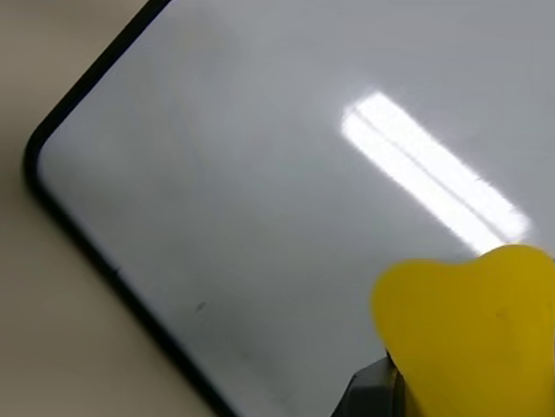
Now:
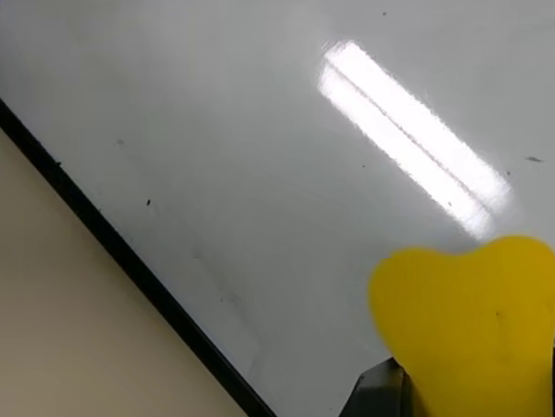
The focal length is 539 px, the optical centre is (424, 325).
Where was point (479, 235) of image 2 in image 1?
hidden
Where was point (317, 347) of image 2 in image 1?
out of view
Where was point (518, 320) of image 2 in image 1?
moved
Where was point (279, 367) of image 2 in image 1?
out of view
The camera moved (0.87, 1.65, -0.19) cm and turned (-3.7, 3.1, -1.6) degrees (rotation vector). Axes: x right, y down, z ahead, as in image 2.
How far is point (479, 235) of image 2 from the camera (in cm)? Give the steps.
In image 1: hidden, so can't triangulate
Depth by eye ≈ 11.6 cm
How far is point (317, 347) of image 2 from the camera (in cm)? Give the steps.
In image 1: out of view, so can't triangulate
Depth by eye ≈ 11.6 cm
